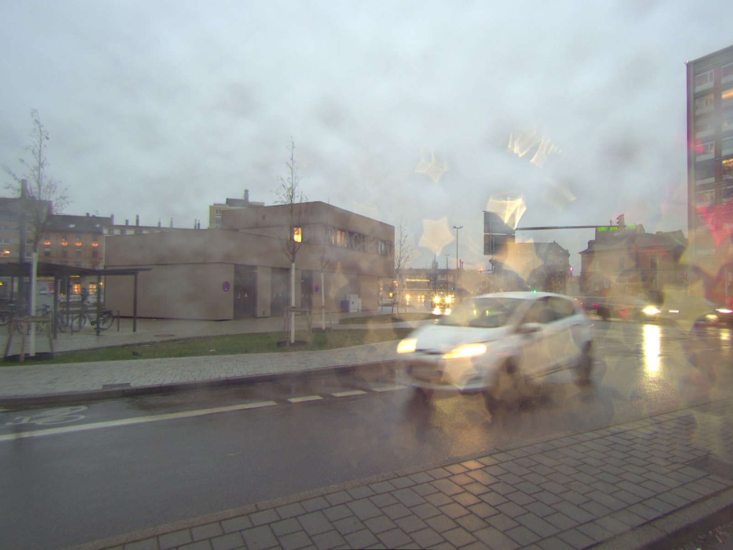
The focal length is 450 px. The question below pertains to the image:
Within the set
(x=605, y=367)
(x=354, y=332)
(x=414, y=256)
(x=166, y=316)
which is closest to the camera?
(x=605, y=367)

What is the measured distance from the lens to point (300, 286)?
98.9ft

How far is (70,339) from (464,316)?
14324 mm

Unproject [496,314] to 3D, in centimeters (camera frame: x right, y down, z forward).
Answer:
(187, 55, 639)

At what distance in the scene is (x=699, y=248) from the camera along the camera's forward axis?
69141mm

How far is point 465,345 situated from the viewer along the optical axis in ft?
20.5

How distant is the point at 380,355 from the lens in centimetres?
960

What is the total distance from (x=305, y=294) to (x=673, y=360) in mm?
24266

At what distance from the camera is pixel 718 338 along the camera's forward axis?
80.3 ft

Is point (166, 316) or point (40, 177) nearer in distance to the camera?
point (40, 177)

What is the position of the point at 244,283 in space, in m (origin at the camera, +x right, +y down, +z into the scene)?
(-6.72, 0.48, 25.41)

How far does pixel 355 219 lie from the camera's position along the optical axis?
36.3 metres

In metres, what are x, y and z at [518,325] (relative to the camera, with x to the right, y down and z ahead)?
(2.22, 0.70, 6.46)

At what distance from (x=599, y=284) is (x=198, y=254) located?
51.6 metres

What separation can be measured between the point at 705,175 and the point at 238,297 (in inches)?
3005

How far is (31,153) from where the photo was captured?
37.9 feet

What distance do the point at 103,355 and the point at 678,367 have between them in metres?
12.4

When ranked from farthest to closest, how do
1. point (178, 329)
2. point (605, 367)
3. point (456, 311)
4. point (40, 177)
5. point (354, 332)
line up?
point (178, 329)
point (354, 332)
point (40, 177)
point (605, 367)
point (456, 311)

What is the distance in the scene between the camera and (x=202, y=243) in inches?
937

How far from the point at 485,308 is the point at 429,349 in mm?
990

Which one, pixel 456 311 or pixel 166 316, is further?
pixel 166 316

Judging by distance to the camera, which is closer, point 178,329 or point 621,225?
point 178,329

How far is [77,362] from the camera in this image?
9.70 m
